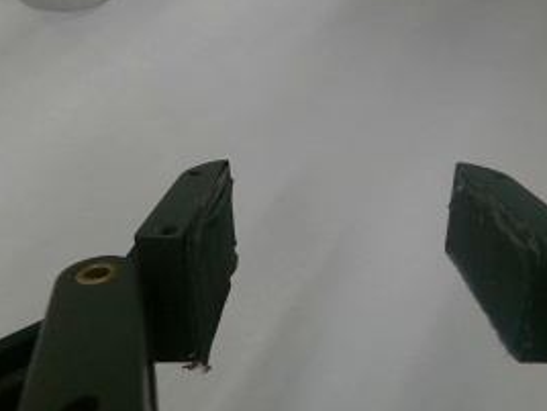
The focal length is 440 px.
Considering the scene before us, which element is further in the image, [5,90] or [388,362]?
[5,90]

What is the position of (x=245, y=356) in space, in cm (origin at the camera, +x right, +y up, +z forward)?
(-1.0, -5.5, 16.4)

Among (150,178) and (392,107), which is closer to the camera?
(150,178)

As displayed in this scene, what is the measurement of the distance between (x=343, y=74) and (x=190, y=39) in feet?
0.269

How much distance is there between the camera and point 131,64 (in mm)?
226

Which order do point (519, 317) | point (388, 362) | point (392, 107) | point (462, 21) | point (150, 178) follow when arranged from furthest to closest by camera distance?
point (462, 21), point (392, 107), point (150, 178), point (388, 362), point (519, 317)

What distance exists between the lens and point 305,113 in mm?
216

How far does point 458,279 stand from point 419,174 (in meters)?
0.051

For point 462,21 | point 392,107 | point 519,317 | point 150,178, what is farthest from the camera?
point 462,21

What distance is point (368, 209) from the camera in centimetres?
19.3

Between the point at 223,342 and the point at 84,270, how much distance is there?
96mm

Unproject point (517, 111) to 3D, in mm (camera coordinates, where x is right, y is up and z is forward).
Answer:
(128, 49, 221)

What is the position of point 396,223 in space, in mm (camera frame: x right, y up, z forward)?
(54, -8, 190)

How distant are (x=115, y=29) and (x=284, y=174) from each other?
4.78 inches

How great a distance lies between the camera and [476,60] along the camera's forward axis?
0.237 metres

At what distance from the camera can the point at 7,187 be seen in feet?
0.634

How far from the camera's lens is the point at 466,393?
6.27 inches

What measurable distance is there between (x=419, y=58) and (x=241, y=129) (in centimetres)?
10.8

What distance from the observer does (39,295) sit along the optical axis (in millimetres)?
173

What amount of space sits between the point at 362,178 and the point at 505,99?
0.097m

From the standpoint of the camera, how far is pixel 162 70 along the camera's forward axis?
0.225m

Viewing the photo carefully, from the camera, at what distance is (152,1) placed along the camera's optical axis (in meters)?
0.247

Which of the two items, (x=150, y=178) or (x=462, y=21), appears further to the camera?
(x=462, y=21)
